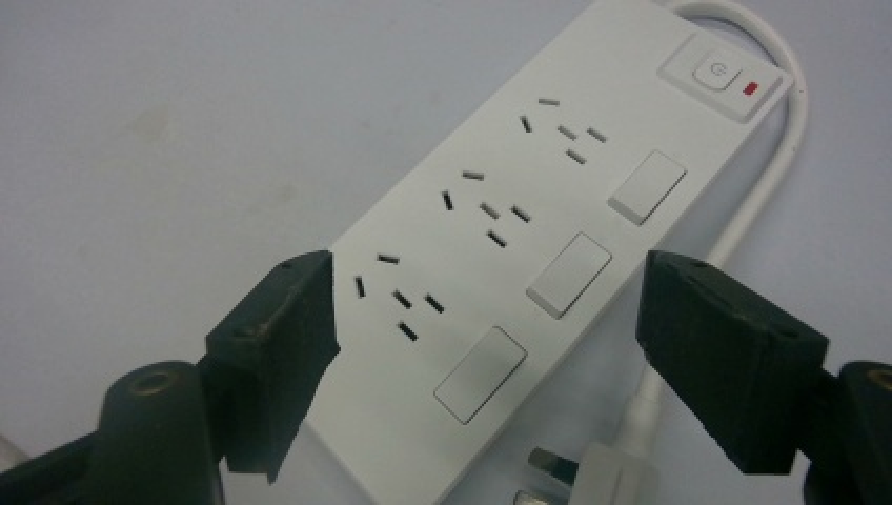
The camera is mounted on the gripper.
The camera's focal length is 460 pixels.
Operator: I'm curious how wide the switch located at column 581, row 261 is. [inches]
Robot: approx. 0.5in
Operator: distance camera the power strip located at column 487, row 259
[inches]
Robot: approx. 6.3in
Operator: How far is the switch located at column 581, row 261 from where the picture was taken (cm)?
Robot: approx. 15.6cm
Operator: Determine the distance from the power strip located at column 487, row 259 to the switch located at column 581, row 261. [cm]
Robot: approx. 3.2cm
